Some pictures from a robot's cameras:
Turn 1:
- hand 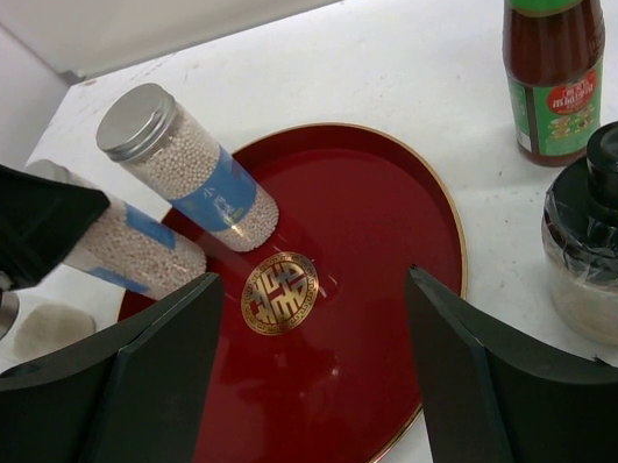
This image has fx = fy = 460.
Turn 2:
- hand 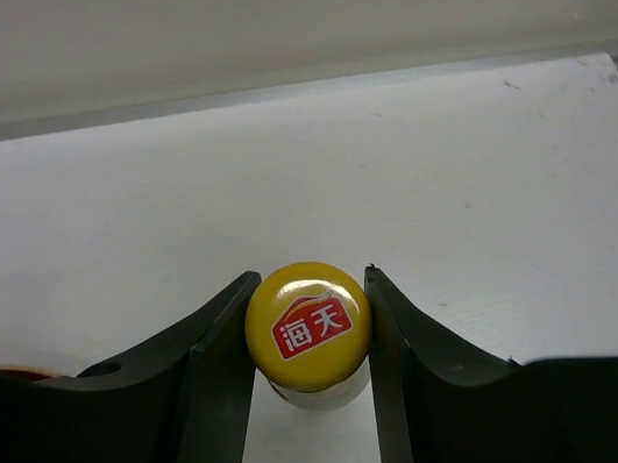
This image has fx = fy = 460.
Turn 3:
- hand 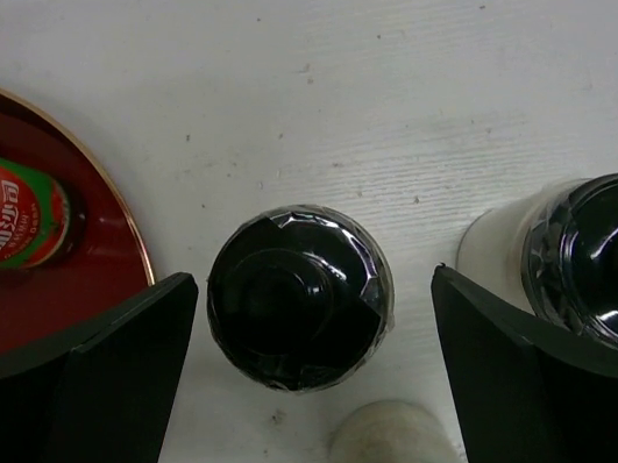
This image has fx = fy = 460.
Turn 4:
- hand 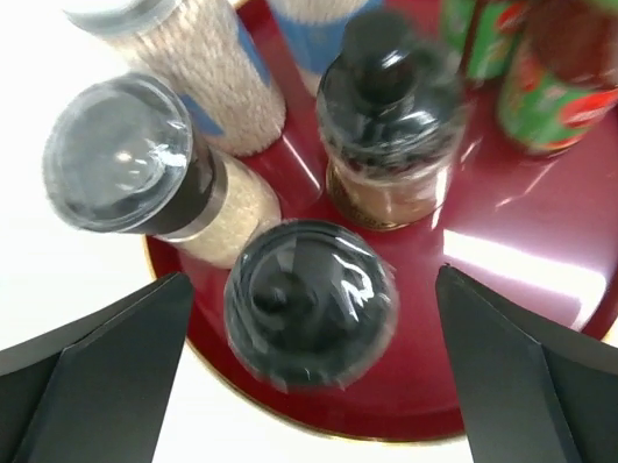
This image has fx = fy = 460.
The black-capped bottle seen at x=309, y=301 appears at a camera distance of 6.3 inches.
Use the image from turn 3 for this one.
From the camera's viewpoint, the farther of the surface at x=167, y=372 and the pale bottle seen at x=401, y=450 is the pale bottle seen at x=401, y=450.
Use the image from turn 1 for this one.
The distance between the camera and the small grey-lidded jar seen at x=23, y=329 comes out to 15.6 inches.
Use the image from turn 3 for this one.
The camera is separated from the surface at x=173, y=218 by 10.1 inches.
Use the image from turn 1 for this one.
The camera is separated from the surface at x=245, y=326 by 14.4 inches.
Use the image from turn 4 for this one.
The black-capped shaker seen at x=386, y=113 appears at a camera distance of 6.5 inches.
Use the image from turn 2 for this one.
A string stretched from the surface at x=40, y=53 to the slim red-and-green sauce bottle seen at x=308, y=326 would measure 15.5 inches.
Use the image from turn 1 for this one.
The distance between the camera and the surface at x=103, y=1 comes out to 26.0 inches.
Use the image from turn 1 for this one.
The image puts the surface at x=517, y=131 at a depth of 12.1 inches.
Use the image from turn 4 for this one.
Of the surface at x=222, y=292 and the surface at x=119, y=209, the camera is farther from the surface at x=222, y=292.
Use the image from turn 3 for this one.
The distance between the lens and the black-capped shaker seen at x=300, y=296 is 4.2 inches.
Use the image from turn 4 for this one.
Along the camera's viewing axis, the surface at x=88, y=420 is 3.5 inches out.
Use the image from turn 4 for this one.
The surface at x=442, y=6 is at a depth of 9.2 inches.
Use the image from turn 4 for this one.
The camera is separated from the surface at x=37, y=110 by 13.9 inches.
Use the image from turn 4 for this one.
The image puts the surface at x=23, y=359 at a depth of 3.2 inches.
